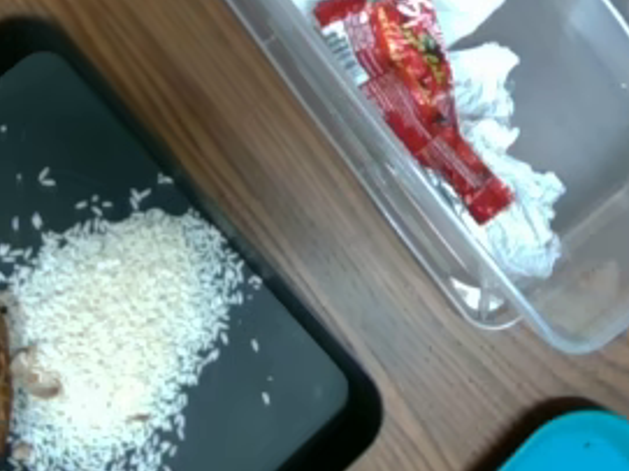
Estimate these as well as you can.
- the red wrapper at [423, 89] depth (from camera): 37.0 centimeters
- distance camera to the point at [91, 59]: 38.8 centimeters
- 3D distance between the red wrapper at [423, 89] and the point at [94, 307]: 20.1 centimeters
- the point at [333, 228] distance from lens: 41.1 centimeters
